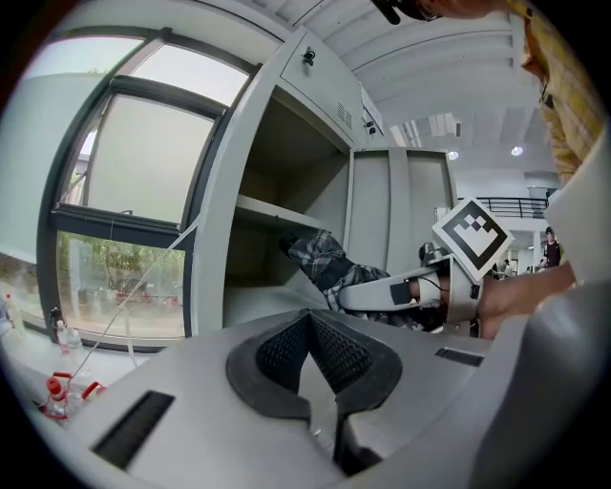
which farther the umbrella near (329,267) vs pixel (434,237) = umbrella near (329,267)
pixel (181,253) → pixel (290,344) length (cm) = 85.6
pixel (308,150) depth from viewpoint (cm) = 38.4
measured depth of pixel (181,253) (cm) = 63.0
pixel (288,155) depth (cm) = 42.5
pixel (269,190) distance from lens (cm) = 63.0
